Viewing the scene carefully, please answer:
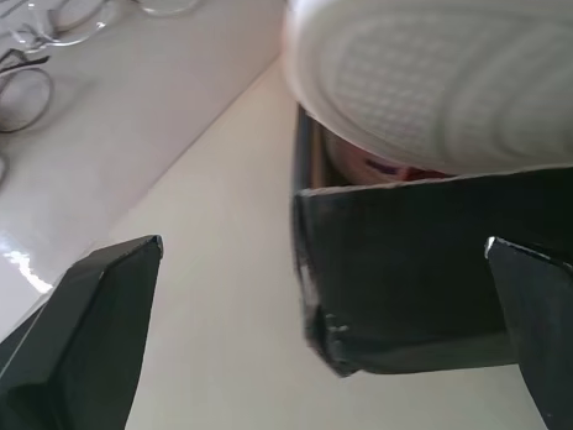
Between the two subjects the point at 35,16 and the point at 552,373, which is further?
the point at 35,16

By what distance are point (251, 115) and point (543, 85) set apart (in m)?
0.18

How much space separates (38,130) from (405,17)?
0.25 m

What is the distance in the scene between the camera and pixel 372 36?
0.10 m

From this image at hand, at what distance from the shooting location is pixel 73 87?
0.969 feet

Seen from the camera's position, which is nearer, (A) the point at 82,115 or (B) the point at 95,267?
(B) the point at 95,267

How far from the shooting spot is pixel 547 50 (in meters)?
0.09

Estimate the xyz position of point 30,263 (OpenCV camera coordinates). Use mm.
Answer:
(-124, 24, 232)

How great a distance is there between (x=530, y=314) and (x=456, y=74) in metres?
0.06

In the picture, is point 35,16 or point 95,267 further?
point 35,16

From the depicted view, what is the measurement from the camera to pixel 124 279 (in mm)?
81

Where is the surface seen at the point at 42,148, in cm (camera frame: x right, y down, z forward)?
(-13.7, -3.7, 27.2)

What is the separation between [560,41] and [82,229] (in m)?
0.22

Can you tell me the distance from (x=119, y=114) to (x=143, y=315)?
0.21 metres

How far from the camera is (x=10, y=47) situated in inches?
12.61

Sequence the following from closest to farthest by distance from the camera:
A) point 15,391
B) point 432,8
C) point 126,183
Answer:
point 15,391
point 432,8
point 126,183

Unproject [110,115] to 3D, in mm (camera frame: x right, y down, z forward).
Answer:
(-100, -57, 277)

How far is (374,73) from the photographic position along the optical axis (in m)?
0.11

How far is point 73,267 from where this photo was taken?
79 mm

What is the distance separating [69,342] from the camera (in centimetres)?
6.3

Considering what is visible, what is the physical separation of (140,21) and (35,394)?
0.31 meters

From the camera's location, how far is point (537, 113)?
4.24 inches

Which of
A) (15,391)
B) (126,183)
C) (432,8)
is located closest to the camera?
(15,391)
